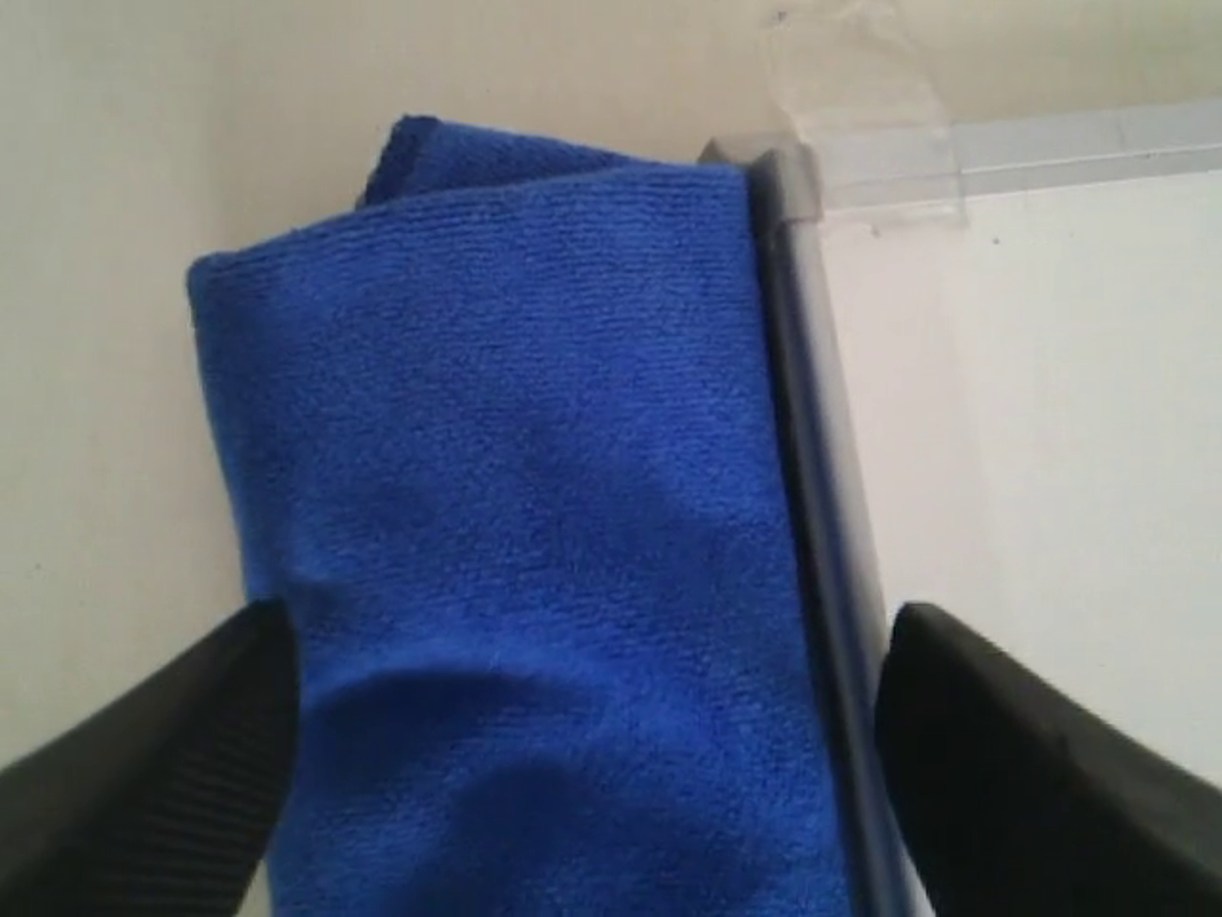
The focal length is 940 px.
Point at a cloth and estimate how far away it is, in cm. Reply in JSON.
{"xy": [518, 572], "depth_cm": 11.6}
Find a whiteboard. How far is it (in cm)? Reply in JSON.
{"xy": [1032, 419], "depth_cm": 16.2}
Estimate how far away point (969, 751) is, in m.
0.09
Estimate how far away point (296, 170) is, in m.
0.15
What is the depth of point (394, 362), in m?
0.12
